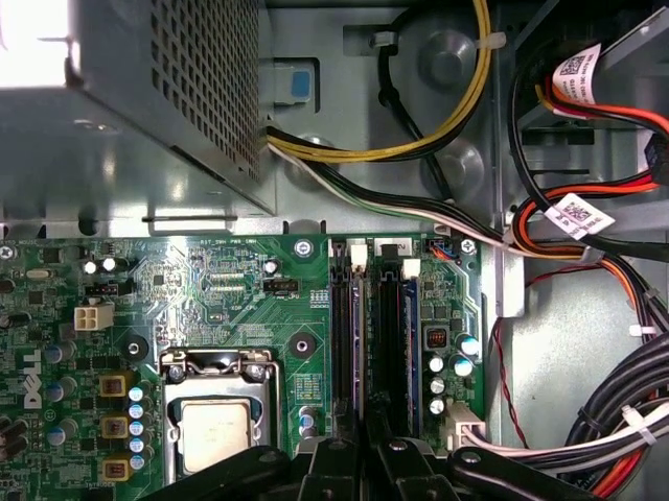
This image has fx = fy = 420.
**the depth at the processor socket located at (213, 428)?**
7.0 in

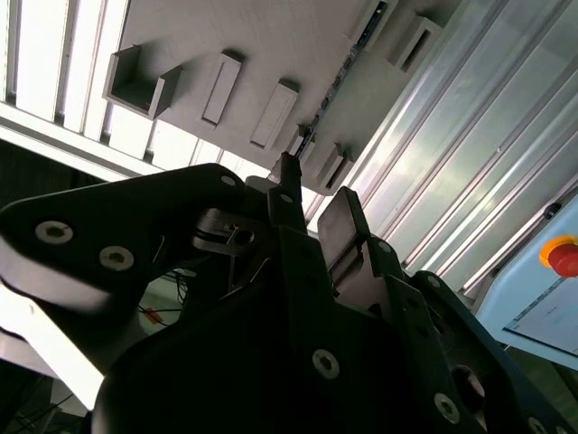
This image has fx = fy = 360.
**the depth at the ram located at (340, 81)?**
10.6 in

